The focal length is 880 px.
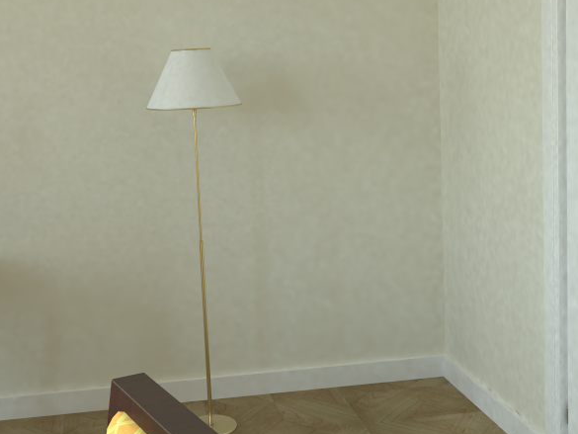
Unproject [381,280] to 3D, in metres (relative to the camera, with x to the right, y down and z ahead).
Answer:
(0.42, 0.28, 4.06)

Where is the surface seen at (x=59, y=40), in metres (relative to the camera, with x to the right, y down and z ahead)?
(-0.96, -0.74, 3.58)

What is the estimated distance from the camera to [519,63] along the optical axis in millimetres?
3216

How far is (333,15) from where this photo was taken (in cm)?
381

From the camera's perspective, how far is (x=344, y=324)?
4.06 m

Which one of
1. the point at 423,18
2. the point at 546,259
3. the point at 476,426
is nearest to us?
the point at 546,259

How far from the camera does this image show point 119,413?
1.12 meters

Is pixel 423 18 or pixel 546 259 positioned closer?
pixel 546 259

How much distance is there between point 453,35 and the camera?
3768mm

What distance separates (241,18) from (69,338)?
1579mm

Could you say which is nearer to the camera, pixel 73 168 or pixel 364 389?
pixel 73 168

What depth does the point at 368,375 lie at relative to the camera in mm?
4098

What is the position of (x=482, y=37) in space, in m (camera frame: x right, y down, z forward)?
(0.76, -0.71, 3.49)

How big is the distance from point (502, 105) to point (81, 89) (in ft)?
5.60

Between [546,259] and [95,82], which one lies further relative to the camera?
[95,82]

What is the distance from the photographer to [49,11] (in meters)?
3.55

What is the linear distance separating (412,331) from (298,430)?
0.81 metres

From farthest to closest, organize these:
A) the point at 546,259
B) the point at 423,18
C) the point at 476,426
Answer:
the point at 423,18, the point at 476,426, the point at 546,259

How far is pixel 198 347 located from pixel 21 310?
2.60 ft

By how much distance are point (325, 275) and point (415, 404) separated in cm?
67

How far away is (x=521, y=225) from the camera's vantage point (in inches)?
131

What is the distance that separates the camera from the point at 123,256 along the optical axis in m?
3.79

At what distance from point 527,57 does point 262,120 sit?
1.18m
